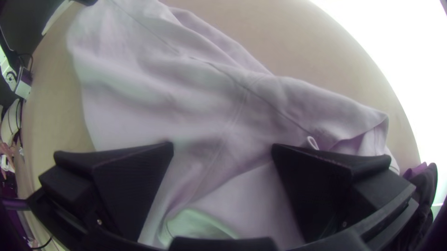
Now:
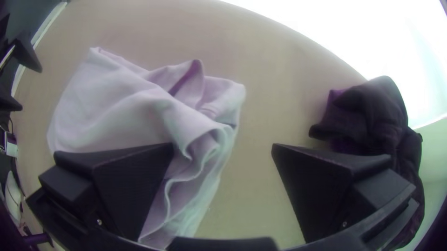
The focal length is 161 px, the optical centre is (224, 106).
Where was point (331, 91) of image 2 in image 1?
[409, 169]
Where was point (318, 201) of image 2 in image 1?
on the gripper
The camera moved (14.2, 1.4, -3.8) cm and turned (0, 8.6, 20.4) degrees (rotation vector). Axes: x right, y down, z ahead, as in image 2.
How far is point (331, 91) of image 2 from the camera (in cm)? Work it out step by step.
In image 1: (409, 169)
Lens distortion: too large to triangulate
Estimated depth ≈ 17.3 cm
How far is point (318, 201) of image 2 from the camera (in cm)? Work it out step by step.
In image 1: it moves with the camera, so can't triangulate
Estimated depth ≈ 5.2 cm
